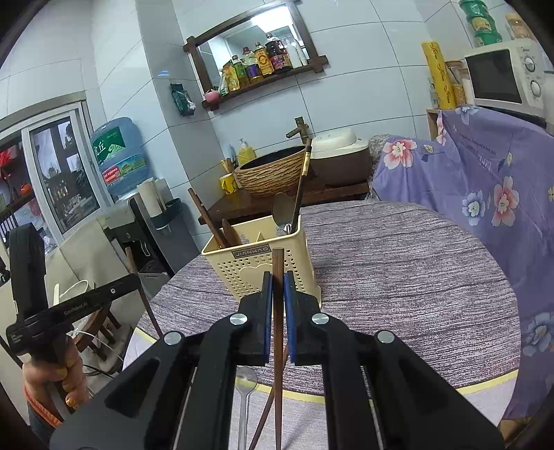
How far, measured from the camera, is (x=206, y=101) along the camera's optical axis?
1.097 metres

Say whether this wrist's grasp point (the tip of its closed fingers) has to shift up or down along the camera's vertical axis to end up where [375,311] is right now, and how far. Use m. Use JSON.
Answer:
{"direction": "down", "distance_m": 0.096}

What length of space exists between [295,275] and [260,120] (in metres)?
1.115

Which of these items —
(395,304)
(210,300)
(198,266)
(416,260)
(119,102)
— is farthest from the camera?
(119,102)

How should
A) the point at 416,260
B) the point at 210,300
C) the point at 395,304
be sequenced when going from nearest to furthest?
the point at 395,304
the point at 416,260
the point at 210,300

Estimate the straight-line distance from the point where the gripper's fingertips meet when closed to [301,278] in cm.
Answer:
16.8

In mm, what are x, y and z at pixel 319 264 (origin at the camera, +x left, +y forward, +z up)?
(-86, 425, -85)

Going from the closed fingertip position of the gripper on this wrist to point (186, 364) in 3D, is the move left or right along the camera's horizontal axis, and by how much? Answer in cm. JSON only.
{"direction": "left", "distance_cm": 3.3}

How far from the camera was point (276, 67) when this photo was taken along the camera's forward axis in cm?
87.9

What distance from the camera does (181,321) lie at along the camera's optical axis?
15.32 inches

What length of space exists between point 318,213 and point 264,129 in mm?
793

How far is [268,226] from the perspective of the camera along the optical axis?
0.330 meters

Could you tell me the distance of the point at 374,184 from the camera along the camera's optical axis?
2.369 ft

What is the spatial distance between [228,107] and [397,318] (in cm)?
133.3

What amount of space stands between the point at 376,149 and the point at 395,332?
781mm

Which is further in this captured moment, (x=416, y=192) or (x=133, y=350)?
(x=416, y=192)

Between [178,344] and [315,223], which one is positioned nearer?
[178,344]

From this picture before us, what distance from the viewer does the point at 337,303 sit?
1.056ft

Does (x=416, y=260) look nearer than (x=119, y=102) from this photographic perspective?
Yes

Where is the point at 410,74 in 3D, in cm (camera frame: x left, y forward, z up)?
(-74.1, 78.7, 83.2)

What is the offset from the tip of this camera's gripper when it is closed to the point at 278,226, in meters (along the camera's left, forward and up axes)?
(0.000, 0.198, 0.032)

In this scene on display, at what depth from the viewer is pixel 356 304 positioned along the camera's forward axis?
30.2cm

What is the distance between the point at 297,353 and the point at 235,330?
0.024 m

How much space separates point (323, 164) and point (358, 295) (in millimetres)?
527

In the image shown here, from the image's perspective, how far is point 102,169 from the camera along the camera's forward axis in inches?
30.89

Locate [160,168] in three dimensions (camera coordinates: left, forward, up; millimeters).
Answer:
(636, 1004, 298)

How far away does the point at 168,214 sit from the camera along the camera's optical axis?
921mm
